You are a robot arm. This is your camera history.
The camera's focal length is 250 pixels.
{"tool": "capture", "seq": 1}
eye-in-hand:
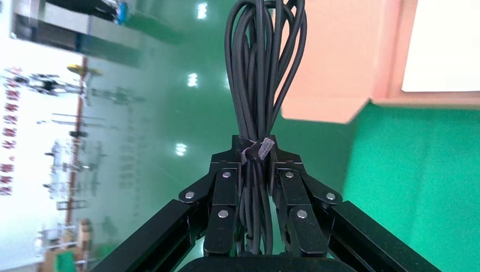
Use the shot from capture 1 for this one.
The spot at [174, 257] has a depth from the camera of 3.7 inches.
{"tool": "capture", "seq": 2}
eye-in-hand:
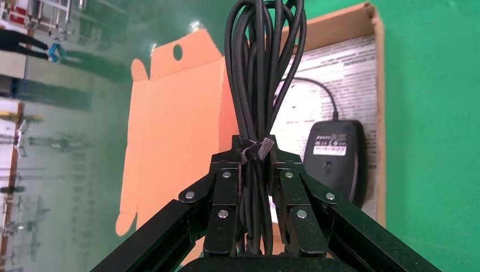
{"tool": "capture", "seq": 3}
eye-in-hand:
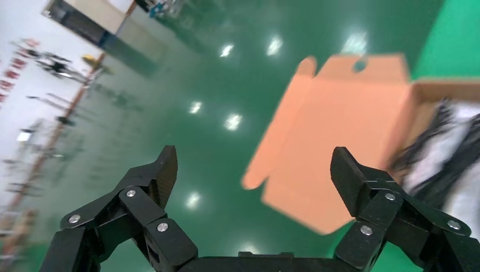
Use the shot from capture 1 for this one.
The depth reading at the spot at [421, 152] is 14.2 inches.
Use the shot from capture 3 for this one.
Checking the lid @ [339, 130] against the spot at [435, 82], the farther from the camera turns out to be the lid @ [339, 130].
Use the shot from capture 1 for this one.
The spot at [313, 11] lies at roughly 18.5 inches from the camera.
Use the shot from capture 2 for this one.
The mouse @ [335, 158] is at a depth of 8.9 inches.
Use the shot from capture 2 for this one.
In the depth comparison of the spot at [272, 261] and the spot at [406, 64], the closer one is the spot at [272, 261].
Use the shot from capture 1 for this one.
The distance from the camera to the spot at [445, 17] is 13.5 inches.
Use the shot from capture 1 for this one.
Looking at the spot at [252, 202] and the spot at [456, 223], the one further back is the spot at [456, 223].
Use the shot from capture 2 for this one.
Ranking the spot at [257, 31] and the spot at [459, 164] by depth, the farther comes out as the spot at [459, 164].
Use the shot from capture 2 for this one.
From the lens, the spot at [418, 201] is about 8.0 inches away.
